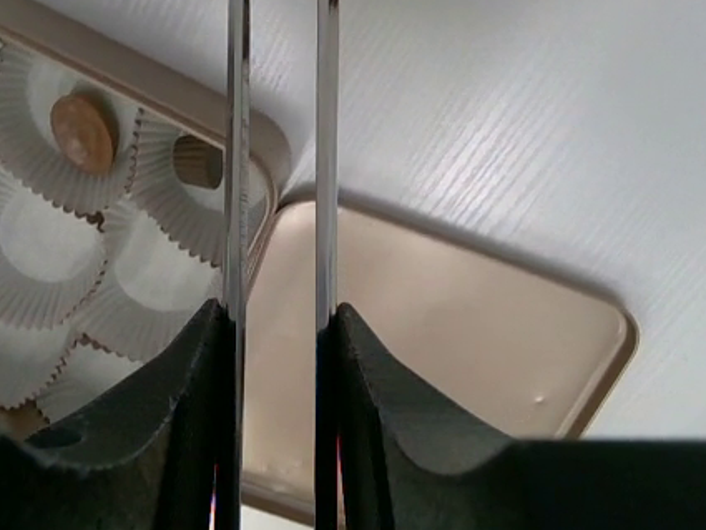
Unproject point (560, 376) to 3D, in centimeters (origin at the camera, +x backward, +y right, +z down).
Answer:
(-33.9, 10.3, 5.5)

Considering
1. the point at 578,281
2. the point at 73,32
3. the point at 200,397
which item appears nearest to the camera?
the point at 200,397

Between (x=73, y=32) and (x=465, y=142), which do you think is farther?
(x=465, y=142)

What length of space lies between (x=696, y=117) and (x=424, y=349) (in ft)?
0.52

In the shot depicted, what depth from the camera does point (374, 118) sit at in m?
0.28

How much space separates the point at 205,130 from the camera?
0.23m

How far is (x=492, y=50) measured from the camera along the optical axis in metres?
0.27

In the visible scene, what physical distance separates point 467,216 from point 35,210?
0.20 metres

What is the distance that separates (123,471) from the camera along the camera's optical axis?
0.06 metres

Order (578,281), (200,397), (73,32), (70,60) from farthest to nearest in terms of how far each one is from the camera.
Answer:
1. (578,281)
2. (73,32)
3. (70,60)
4. (200,397)

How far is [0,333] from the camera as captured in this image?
308 mm

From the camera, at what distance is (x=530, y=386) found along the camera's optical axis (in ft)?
1.12

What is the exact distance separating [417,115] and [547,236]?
0.275 feet

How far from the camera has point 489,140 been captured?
0.29 meters

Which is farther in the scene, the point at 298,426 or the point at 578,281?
the point at 298,426

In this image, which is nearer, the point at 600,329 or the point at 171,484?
the point at 171,484

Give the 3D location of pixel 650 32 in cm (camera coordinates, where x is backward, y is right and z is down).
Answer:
(-27.1, 12.1, -9.5)

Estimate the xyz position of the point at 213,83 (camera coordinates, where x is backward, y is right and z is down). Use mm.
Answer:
(-278, -61, -80)

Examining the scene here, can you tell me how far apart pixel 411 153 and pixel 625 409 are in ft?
0.57

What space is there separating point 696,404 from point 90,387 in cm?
30.9

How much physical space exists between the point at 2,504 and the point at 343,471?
0.08m

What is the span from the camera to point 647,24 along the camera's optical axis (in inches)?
10.63

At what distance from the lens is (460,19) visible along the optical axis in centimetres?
26.8
